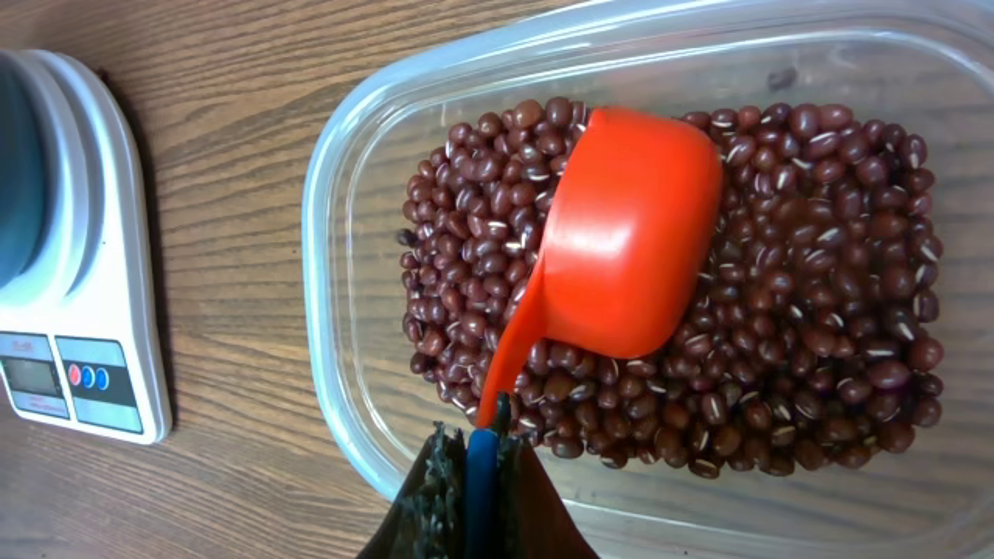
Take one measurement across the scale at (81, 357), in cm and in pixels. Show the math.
Real size: about 20.7 cm
Opposite edges: (86, 69), (86, 430)
Size in the image = 430 - 69 = 361 px
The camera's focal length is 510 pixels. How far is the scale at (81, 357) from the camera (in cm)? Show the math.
Distance = focal length * real size / size in the image = 510 * 20.7 / 361 = 29.2 cm
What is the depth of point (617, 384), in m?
0.13
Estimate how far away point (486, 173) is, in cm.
14.1
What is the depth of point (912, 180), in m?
0.11
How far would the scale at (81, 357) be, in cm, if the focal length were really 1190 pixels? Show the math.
Distance = focal length * real size / size in the image = 1190 * 20.7 / 361 = 68.2 cm
